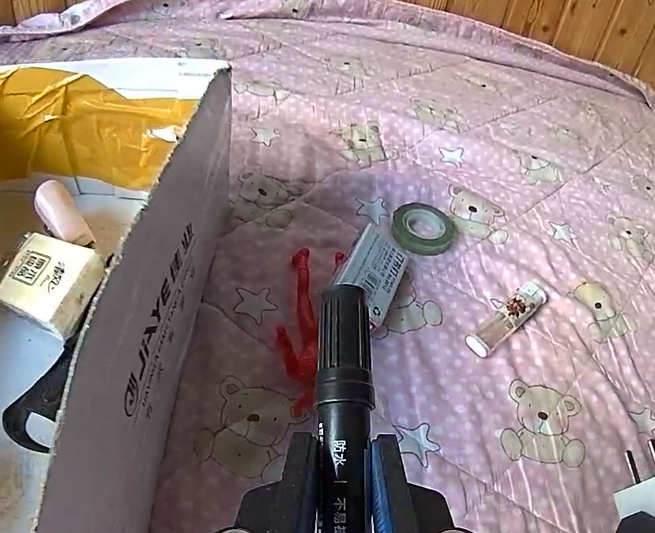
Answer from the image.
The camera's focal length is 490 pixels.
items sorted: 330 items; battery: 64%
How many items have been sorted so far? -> 330 items
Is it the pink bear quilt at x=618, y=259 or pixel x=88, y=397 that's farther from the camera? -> the pink bear quilt at x=618, y=259
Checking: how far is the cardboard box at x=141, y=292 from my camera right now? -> 18.2 cm
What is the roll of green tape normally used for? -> It is normally used for sticking, wrapping or sealing things.
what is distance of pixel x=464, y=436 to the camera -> 26.1 cm
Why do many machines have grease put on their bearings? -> Grease reduces friction and wear so the parts turn smoothly.
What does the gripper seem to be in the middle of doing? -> Moving a black marker
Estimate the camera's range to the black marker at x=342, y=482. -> 10.7 cm
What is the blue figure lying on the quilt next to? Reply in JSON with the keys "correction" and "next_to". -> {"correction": "the figure is red, not blue", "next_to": "a small white box"}
